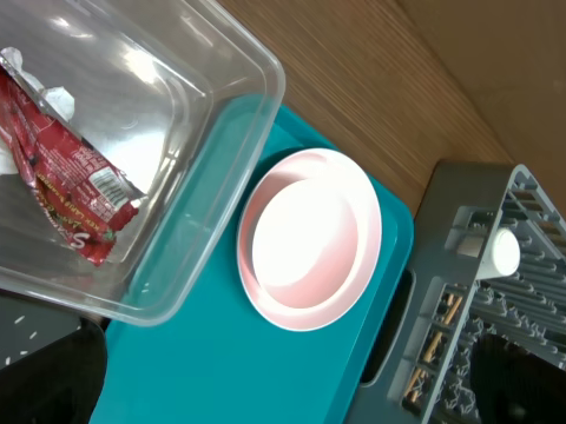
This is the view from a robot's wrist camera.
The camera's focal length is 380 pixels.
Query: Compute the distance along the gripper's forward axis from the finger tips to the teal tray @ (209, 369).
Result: Close to 18.6 cm.
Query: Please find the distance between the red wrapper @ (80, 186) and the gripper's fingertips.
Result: I estimate 22.5 cm.
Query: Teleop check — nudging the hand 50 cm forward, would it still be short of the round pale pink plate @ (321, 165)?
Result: no
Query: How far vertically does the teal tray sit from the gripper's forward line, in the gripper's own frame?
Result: Just 21.6 cm down.
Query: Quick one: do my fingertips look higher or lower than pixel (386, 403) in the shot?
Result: The fingertips are higher in the shot.
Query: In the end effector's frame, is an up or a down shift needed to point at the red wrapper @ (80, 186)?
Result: In gripper coordinates, pointing straight at the red wrapper @ (80, 186) requires the gripper to move down.
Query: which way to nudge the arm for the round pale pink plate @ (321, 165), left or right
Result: Looks like right.
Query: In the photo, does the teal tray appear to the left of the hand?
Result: yes
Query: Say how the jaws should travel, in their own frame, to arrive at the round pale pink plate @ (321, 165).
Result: Move the gripper 3.1 cm right, 5.6 cm down and 30.1 cm forward.
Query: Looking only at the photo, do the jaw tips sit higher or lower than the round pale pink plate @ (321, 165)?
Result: The jaw tips are lower in the photo.
